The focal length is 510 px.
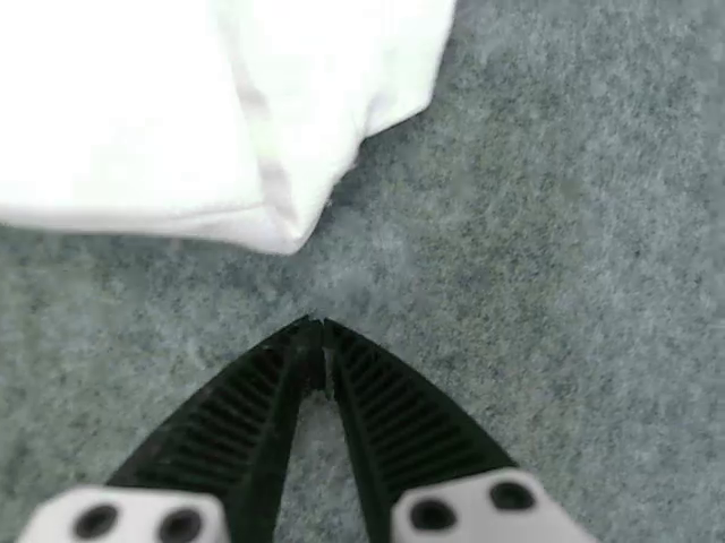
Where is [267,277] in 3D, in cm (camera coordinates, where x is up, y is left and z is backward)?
(-0.3, 2.2, -12.9)

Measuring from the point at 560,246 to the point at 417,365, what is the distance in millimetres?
58

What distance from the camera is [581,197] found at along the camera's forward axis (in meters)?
0.160

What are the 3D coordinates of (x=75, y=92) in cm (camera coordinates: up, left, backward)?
(3.3, 5.3, -9.8)

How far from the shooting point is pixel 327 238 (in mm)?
133

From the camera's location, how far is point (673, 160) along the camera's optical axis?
0.565 ft

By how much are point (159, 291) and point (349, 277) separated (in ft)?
0.154

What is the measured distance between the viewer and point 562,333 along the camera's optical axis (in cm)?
16.2

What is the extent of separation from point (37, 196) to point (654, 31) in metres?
0.182

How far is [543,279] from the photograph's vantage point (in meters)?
0.158

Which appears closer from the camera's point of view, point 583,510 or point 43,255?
point 43,255

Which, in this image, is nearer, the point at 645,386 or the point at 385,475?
the point at 385,475

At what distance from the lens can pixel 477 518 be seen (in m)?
0.072

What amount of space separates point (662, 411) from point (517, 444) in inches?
2.38

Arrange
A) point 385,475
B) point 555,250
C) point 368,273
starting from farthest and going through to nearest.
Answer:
1. point 555,250
2. point 368,273
3. point 385,475

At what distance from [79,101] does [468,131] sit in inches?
3.79

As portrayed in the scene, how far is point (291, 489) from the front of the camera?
135 mm

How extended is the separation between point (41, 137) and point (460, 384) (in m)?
0.120

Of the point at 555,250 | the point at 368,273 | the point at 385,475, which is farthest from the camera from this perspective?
the point at 555,250

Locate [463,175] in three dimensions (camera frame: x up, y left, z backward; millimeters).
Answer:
(25, -30, -145)

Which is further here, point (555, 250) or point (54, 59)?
point (555, 250)

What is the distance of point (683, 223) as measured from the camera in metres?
0.176

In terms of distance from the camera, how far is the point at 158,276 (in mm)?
119
